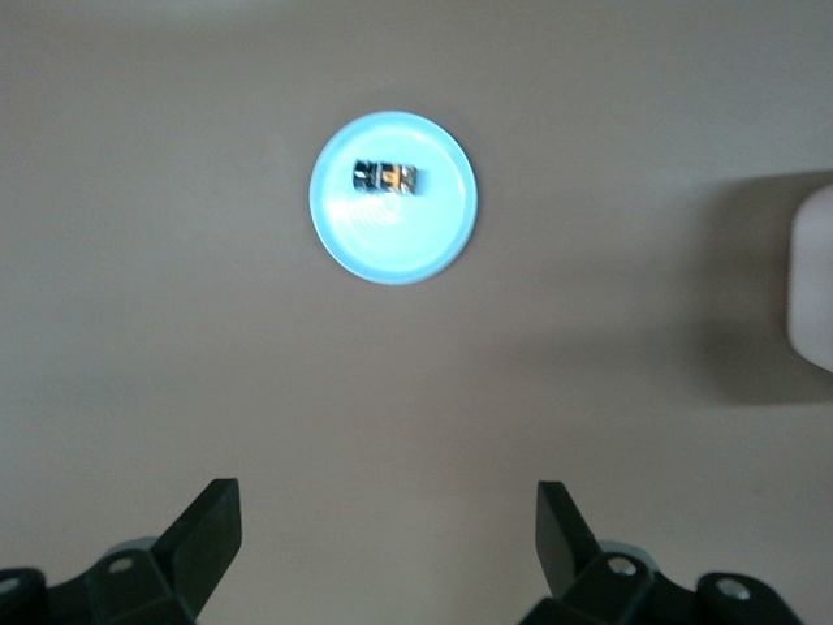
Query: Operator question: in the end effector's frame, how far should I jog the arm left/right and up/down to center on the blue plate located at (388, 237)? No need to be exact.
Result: It's 3 centimetres to the left and 12 centimetres up in the gripper's frame.
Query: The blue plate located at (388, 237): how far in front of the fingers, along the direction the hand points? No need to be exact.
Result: Looks like 43 centimetres.
